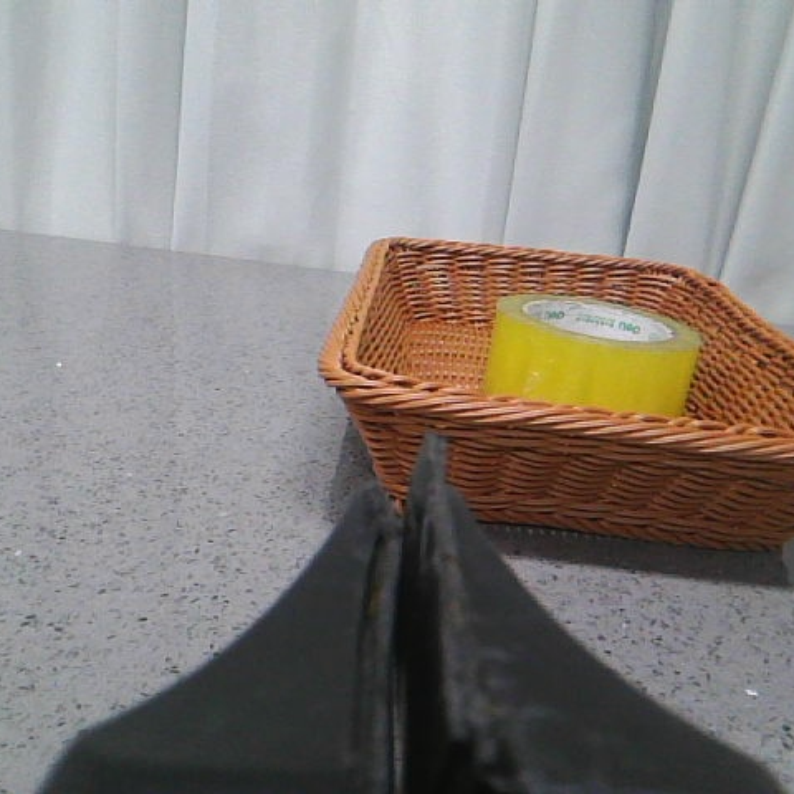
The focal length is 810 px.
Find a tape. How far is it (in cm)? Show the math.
Position in the image: (591, 353)
Edges: (491, 340), (695, 367)
Size in pixels = sqrt((695 - 491)**2 + (367 - 340)**2) = 206 px
True size ~ 10.5 cm
Distance from the camera = focal length * true size / size in pixels = 810 * 10.5 / 206 = 41.3 cm
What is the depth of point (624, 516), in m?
0.334
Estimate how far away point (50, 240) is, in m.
0.774
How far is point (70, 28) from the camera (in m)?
0.728
